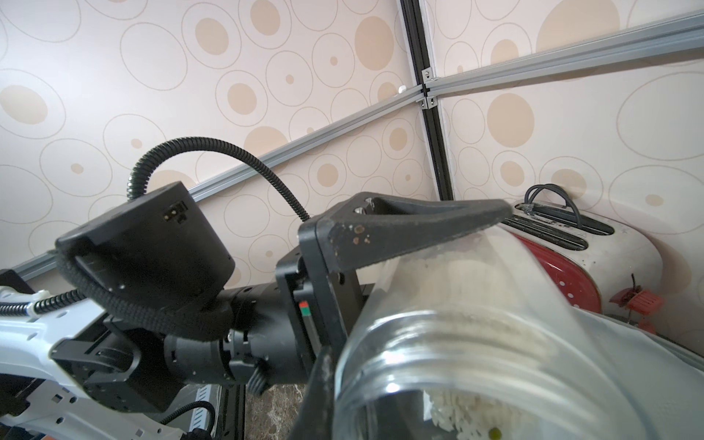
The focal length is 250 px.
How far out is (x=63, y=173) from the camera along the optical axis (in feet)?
1.538

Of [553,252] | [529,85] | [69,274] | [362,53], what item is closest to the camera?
[69,274]

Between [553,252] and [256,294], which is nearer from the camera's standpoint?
[256,294]

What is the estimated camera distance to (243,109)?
542 millimetres

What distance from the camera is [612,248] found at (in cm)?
35.4

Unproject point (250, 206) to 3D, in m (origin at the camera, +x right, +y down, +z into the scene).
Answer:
(-0.246, -0.029, 0.607)

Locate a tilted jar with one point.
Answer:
(476, 305)

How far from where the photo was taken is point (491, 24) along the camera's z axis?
1.487 ft

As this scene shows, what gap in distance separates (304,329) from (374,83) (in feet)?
2.093

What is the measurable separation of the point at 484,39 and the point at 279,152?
47.2 cm

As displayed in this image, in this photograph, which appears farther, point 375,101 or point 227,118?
point 375,101

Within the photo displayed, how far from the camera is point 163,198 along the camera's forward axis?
0.405 feet

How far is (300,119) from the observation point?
590 millimetres

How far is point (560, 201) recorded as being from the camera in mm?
471

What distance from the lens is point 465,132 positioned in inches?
24.72

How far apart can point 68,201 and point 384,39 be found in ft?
2.463

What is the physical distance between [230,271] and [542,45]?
1.774 ft

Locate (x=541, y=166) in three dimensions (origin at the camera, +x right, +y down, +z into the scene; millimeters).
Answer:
(380, -97, 491)
